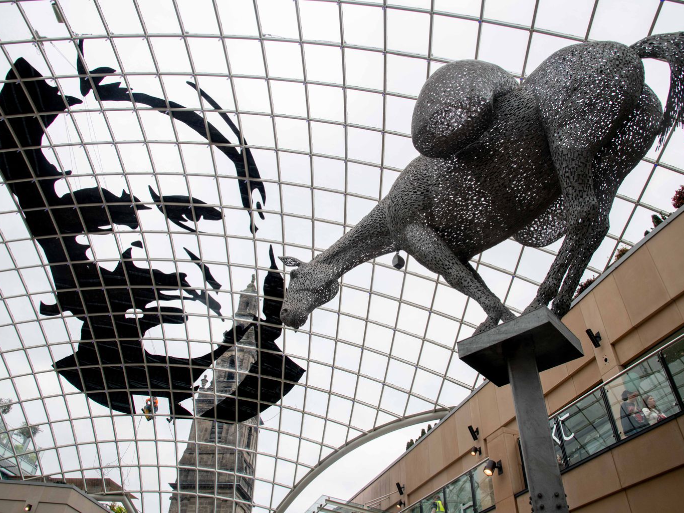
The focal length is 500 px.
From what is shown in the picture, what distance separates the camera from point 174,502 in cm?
3376

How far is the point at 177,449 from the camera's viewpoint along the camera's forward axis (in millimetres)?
32207

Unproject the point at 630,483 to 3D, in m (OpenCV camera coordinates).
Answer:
(5.68, 4.48, 9.73)

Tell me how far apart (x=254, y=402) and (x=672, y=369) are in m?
24.0

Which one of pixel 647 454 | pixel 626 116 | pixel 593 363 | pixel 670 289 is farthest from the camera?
pixel 593 363

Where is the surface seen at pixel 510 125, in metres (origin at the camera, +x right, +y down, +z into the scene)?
(2.20, -1.70, 6.46)

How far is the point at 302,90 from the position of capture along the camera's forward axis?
20076mm

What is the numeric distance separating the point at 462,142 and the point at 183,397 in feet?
90.8

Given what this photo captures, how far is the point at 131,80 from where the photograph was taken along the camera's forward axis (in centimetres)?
2102

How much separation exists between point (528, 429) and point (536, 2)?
1462cm

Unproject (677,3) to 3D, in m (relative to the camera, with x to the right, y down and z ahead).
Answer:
(9.49, -7.15, 13.93)

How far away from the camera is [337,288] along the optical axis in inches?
339

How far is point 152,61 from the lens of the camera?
66.7ft

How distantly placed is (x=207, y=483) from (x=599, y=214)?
34.5 metres

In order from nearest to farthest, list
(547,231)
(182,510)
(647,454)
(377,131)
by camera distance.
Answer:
(547,231) < (647,454) < (377,131) < (182,510)

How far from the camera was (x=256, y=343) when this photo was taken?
27.2 metres

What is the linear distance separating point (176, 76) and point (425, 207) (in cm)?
1690

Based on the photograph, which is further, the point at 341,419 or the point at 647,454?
the point at 341,419

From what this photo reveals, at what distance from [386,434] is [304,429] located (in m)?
4.83

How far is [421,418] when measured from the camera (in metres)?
26.5

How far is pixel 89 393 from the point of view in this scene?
30.6 meters

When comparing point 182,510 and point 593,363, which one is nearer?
point 593,363

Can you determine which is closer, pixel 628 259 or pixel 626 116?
pixel 626 116
